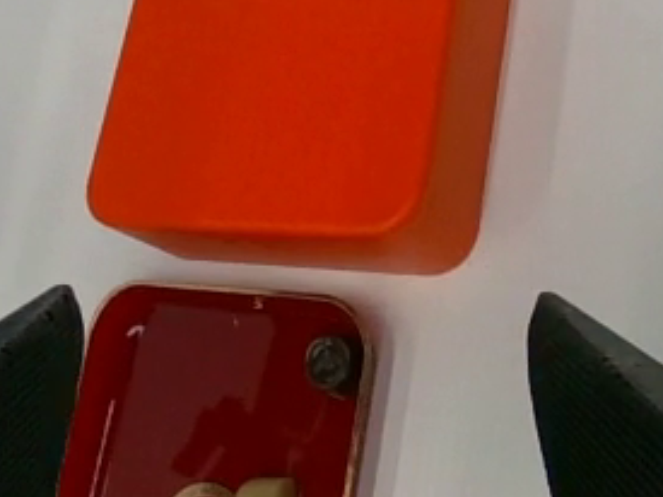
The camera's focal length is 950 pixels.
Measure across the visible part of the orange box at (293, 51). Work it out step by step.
Real size ≈ 18.9 cm
Edges: (128, 28), (498, 80)
Size in the image = √((498 − 128)² + (80 − 28)²) = 374 px
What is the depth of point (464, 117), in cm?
40.4
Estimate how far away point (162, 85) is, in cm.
45.8
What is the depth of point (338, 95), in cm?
40.5
